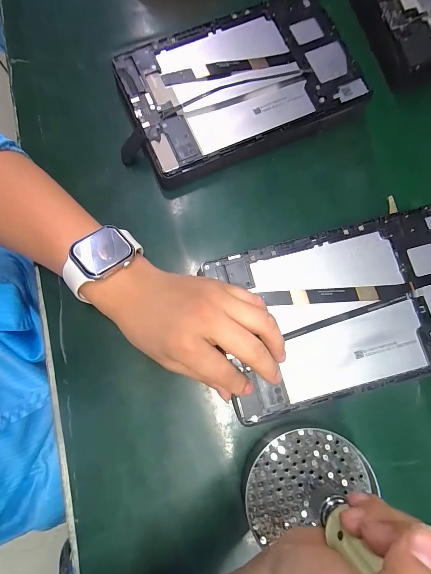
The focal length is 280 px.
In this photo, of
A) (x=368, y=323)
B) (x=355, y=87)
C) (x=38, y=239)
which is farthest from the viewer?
(x=355, y=87)

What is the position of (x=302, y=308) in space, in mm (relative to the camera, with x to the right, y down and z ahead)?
(80, 20, 262)

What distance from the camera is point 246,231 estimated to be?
13.24 inches

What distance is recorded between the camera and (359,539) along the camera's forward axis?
0.549 ft

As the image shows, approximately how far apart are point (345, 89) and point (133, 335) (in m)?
0.329

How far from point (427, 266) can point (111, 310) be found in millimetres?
294

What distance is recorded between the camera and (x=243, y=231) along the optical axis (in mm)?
337

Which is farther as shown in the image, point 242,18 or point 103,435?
point 242,18

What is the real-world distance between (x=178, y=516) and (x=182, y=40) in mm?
479

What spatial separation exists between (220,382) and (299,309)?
0.102 metres

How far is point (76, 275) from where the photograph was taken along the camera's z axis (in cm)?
21.9

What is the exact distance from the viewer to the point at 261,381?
246 mm

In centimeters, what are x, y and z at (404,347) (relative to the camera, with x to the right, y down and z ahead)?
(17.1, 5.5, 25.9)

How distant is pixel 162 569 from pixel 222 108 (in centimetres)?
45.5

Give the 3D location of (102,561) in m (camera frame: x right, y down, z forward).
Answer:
(-0.100, 0.241, 0.237)

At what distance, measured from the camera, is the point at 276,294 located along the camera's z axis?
10.33 inches

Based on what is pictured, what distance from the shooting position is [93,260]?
0.716 feet

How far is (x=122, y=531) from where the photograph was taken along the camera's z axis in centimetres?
24.7

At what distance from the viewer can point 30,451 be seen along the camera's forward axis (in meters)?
0.299

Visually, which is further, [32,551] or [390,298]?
[32,551]

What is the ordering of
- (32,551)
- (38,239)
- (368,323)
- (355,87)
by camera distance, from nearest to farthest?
(38,239)
(368,323)
(355,87)
(32,551)

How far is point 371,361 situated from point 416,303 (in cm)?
6.9

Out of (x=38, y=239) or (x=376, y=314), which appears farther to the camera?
(x=376, y=314)
